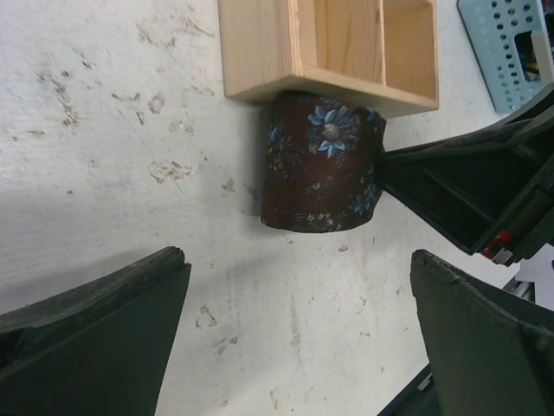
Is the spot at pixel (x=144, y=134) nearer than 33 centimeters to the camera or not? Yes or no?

yes

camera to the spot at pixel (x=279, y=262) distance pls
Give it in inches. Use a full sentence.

Looking through the camera, the spot at pixel (x=279, y=262) is about 9.4 inches away.

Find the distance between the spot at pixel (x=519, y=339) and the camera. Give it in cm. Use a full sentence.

From the lens, the spot at pixel (x=519, y=339) is about 6.6 centimeters away.

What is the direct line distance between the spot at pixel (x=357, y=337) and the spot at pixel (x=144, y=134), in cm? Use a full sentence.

The straight-line distance between the spot at pixel (x=357, y=337) and the spot at pixel (x=144, y=134) is 22.0 centimeters.

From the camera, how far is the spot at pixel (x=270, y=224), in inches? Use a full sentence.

The camera is separated from the spot at pixel (x=270, y=224) by 8.0 inches.

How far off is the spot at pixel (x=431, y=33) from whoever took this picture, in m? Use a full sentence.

From where the picture was taken, the spot at pixel (x=431, y=33) is about 0.270 meters away.

